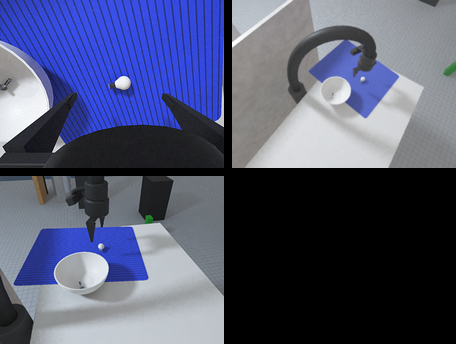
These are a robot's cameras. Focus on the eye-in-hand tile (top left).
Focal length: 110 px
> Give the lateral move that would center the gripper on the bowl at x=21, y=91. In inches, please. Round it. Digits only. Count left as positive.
+7
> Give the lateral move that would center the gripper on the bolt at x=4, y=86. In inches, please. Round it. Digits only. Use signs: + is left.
+8
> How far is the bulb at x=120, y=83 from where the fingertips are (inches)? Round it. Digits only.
2
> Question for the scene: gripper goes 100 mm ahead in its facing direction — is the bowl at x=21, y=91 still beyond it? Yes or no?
no
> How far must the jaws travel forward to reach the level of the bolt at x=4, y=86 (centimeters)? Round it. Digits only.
6
